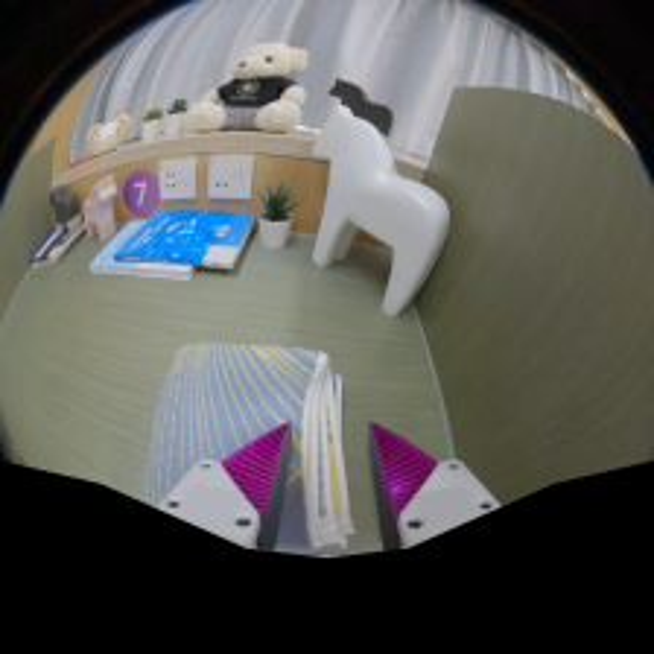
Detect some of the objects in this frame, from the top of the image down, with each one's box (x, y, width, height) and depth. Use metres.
- white horse figurine: [312, 105, 138, 210], 0.301 m
- white wall socket: [207, 155, 47, 44], 0.388 m
- white wall socket: [158, 158, 38, 41], 0.369 m
- purple round sticker: [123, 169, 38, 47], 0.382 m
- small potted plant: [260, 184, 41, 64], 0.401 m
- blue book: [114, 210, 140, 59], 0.374 m

